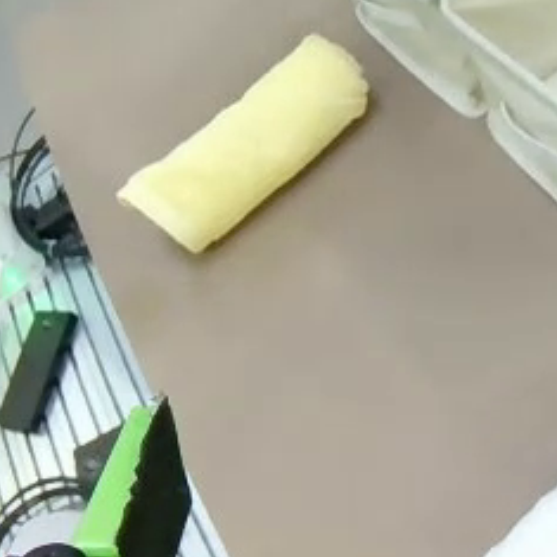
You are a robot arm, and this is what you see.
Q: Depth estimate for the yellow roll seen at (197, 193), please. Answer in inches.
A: About 27.4 in
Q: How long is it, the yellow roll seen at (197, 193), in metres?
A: About 0.215 m
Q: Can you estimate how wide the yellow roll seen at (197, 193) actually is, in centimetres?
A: About 8.2 cm
